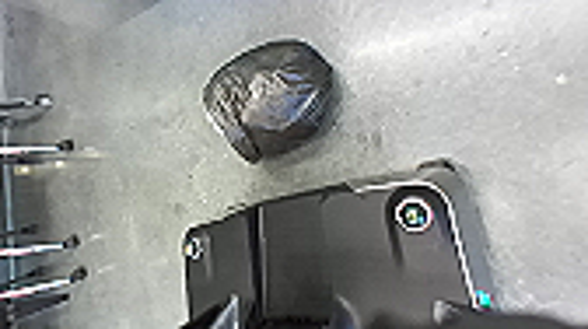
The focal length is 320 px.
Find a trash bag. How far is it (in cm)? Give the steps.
Pixel: (267, 92)
Opposite edges: (219, 125), (332, 69)
Apparent size = sqrt((332 - 219)^2 + (125 - 69)^2) = 126 px
Actual size ≈ 31.9 cm
Depth = focal length * actual size / apparent size = 320 * 31.9 / 126 = 81.0 cm
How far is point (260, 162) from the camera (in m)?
1.027
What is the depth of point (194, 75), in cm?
117.7
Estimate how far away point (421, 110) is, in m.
0.775
